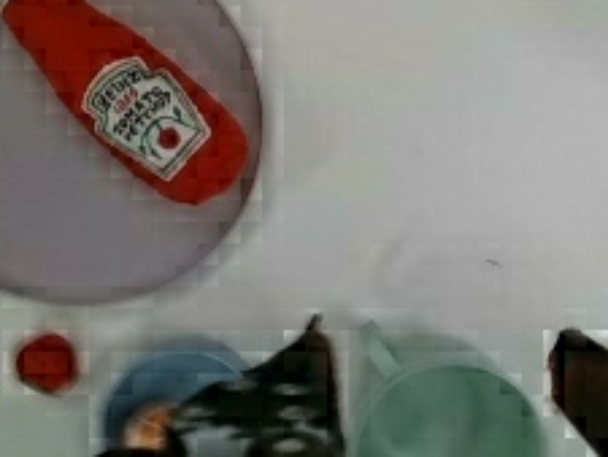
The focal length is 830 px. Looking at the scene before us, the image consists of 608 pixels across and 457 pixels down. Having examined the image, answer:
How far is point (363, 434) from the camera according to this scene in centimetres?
56.6

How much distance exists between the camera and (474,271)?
579 millimetres

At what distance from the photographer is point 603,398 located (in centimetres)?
15.3

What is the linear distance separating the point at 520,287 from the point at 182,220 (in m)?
0.236

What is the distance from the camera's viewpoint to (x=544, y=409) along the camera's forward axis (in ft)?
1.901

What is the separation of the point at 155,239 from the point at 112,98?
0.102 m

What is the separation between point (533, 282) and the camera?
1.907 feet

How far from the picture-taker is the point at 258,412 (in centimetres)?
12.2

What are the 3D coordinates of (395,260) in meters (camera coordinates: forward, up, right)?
(0.575, -0.022, 0.063)

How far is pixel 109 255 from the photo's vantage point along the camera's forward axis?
54.8cm

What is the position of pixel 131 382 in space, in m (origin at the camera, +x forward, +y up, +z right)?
(0.546, -0.101, -0.113)

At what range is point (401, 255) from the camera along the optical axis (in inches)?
22.65

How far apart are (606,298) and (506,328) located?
0.073m

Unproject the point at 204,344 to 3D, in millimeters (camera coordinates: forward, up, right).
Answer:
(564, -79, -68)

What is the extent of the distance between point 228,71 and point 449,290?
0.213m

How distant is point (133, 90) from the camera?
1.633ft

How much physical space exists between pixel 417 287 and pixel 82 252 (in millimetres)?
227

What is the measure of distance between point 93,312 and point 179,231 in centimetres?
8.1
